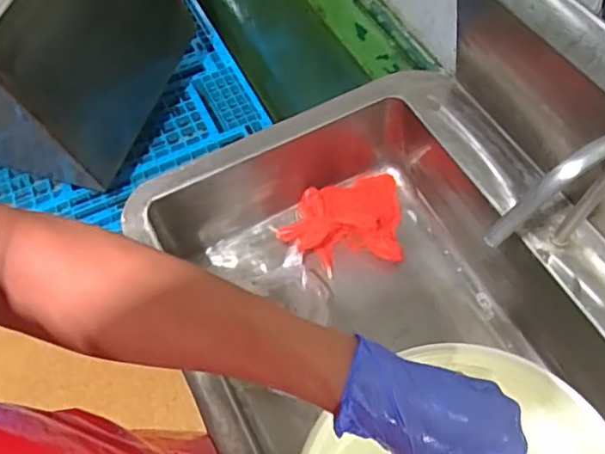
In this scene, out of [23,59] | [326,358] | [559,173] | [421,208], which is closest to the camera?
[326,358]

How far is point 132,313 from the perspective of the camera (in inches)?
14.46

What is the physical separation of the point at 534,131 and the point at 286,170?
1.299ft

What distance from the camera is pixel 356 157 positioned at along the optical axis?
1.000m

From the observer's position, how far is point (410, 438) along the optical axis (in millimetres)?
366

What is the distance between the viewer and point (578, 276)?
0.717 metres

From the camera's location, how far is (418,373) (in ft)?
1.260

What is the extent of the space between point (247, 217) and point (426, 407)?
2.148ft

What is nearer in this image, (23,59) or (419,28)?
(419,28)

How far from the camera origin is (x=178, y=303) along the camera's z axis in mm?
368

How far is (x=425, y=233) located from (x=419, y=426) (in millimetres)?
636

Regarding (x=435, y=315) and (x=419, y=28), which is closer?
(x=435, y=315)

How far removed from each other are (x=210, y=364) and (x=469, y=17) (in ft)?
1.994

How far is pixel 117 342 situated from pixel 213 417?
32.5 centimetres

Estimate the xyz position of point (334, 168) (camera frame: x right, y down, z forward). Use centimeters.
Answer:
(5.7, -10.2, 101.0)

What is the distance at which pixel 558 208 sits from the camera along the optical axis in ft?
2.442

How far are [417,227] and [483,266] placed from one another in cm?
12.9

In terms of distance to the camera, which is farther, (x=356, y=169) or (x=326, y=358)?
(x=356, y=169)

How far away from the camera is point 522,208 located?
1.776ft

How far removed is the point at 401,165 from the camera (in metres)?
1.035

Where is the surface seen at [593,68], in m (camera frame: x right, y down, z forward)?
(0.305, -0.167, 0.583)

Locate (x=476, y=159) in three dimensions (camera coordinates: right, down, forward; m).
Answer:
(0.254, -0.099, 0.823)

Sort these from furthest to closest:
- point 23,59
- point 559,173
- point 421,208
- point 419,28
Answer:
point 23,59
point 419,28
point 421,208
point 559,173
